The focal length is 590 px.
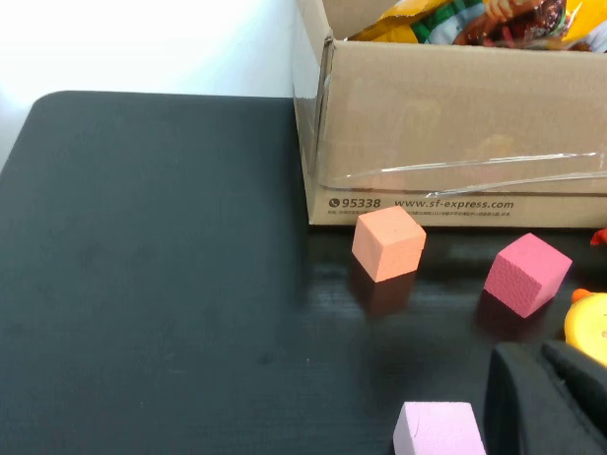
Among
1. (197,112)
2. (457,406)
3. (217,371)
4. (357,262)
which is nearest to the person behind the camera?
(457,406)

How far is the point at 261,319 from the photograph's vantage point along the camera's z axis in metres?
0.39

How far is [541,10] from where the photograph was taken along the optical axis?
0.35 metres

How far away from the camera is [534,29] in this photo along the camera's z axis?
36.3 cm

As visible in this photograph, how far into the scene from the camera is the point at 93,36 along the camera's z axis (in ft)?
1.82

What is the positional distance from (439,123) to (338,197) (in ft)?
0.30

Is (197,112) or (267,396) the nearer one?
(267,396)

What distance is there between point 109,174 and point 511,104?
31.4 centimetres

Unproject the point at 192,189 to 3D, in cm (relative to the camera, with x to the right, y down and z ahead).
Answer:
(-9.1, -3.1, 48.7)

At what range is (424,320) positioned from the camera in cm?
39.5

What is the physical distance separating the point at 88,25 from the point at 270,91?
17.9 centimetres

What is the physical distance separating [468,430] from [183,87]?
1.425 feet

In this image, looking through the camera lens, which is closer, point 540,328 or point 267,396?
point 267,396

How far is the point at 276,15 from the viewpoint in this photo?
559 millimetres

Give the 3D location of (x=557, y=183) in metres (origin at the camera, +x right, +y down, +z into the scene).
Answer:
(0.187, -0.032, 0.442)

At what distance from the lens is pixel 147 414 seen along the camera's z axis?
0.33 meters

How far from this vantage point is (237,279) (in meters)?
0.41
